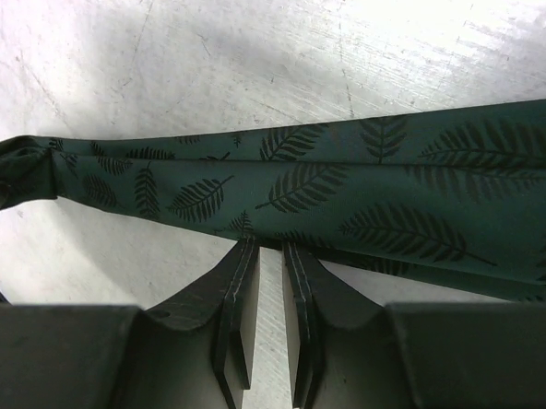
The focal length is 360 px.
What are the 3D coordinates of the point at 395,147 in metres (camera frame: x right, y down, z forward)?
(0.038, -0.018, 0.114)

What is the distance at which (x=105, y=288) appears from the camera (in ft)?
0.832

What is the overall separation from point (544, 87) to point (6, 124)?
0.326 metres

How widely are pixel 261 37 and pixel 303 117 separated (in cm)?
3.4

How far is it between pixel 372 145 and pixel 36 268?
31.8 centimetres

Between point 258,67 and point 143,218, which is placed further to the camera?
point 143,218

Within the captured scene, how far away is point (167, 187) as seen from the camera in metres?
0.175

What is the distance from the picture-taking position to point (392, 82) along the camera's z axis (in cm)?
11.3

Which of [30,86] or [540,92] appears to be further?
[30,86]

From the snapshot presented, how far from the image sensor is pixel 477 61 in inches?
3.89

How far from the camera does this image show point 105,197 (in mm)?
204

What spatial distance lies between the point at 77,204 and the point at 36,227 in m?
0.078

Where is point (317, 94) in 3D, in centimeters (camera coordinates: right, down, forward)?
(1.6, -3.9, 12.7)

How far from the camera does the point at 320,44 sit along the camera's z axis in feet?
0.399

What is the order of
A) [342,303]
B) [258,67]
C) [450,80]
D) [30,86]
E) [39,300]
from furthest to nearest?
[39,300] > [30,86] > [258,67] > [450,80] > [342,303]

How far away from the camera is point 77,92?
8.16 inches

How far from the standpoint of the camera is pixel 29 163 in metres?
0.217

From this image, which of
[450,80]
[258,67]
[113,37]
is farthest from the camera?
[113,37]

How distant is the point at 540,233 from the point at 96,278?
258 millimetres

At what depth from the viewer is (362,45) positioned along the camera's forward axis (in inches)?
4.50

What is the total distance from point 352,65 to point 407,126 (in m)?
0.027

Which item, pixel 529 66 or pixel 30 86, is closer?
pixel 529 66

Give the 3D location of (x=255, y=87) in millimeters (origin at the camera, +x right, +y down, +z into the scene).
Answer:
(-7, -46, 141)
